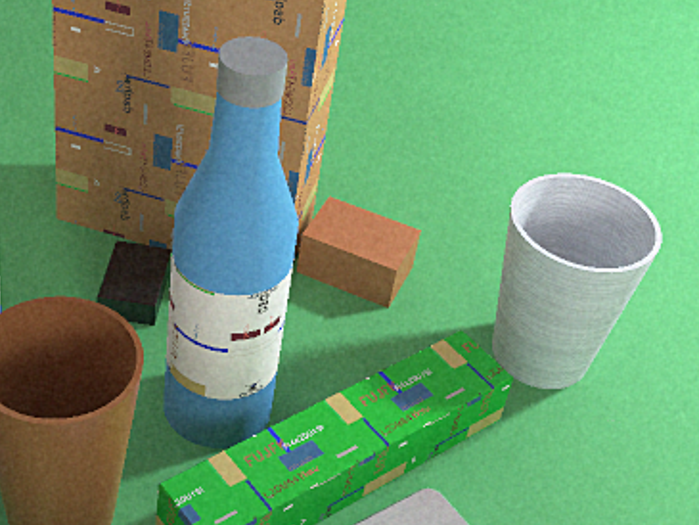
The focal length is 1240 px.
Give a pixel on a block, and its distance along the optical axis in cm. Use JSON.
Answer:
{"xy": [136, 280], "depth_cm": 72.5}

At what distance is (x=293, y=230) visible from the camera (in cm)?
59.0

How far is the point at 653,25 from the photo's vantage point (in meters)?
1.059

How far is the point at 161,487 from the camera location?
0.597 meters

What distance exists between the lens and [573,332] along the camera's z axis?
0.693 m

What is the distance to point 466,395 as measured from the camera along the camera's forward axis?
0.670m

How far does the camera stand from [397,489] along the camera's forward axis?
664 mm

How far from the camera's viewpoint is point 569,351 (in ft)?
2.319

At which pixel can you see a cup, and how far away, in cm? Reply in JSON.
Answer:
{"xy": [563, 296], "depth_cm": 67.2}
